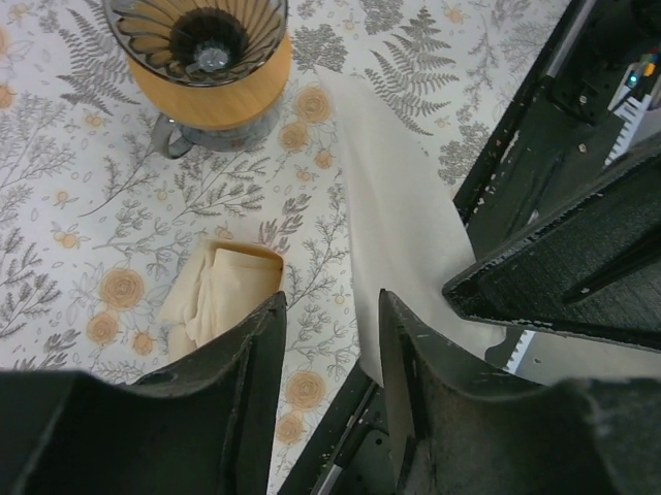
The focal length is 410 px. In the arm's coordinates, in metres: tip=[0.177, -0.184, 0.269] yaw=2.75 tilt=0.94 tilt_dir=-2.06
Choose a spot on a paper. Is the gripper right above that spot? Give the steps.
Paper: pixel (228, 277)
Going straight down, the gripper lands at: (301, 287)
Offset right in the picture ≈ -0.057 m
Offset up in the picture ≈ 0.010 m
Picture right, in the arm's axes = (cos(yaw), sin(yaw)) = (cos(2.75), sin(2.75)) = (-0.924, 0.382)
Picture up, in the arm's axes = (-sin(yaw), cos(yaw)) = (-0.382, -0.924)
Move = offset right × picture right + offset up × picture up = -0.057 × (-0.924, 0.382) + 0.010 × (-0.382, -0.924) = (0.049, -0.031) m
Target = tip + move = (0.177, -0.184) + (0.049, -0.031) = (0.226, -0.215) m
Distance to move = √(0.049² + (-0.031)²) = 0.058 m
Lined up (within 0.02 m)? 0.058 ≥ 0.02, so no
